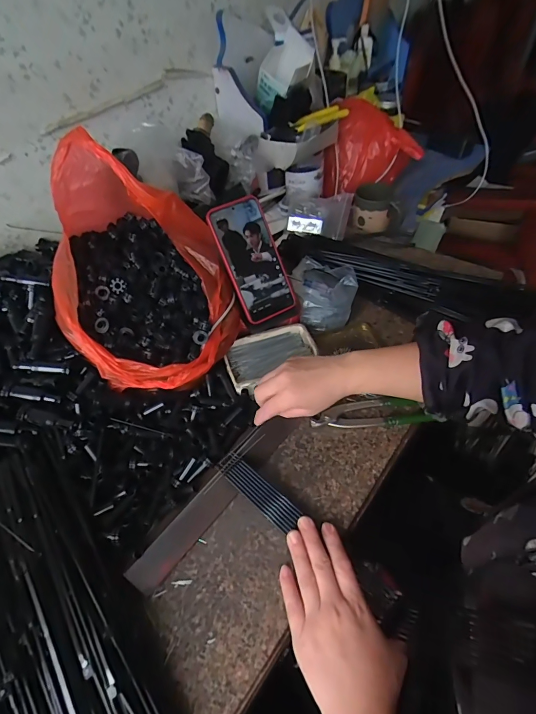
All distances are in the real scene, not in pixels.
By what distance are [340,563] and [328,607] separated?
40mm

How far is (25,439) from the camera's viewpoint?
404 mm

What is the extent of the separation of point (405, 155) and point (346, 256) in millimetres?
429

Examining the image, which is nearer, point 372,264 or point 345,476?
point 345,476

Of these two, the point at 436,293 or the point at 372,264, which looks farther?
the point at 372,264

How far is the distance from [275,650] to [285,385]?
25.0cm

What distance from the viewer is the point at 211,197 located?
699 millimetres

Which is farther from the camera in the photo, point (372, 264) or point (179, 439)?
point (372, 264)

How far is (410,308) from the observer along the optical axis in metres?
0.58

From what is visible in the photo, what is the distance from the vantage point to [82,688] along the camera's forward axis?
287 mm

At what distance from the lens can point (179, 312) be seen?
0.47 m

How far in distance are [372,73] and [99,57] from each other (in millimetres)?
866

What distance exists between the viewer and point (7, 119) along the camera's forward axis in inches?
20.91

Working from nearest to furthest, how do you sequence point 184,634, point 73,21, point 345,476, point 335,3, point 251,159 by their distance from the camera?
point 184,634
point 345,476
point 73,21
point 251,159
point 335,3

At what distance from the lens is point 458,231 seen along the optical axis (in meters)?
1.43

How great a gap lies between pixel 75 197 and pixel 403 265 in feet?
1.65

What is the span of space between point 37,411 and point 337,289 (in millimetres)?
435

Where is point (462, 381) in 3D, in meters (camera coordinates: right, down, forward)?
(0.192, 0.024, 0.357)

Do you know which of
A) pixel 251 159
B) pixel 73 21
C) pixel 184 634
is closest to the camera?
pixel 184 634

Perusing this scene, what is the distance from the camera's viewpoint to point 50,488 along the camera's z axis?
380mm

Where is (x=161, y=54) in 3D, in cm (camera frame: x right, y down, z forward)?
(-19.6, -55.5, 66.3)

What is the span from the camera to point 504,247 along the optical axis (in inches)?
59.29

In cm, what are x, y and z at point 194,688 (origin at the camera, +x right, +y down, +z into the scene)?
(-6.5, 29.2, 31.9)
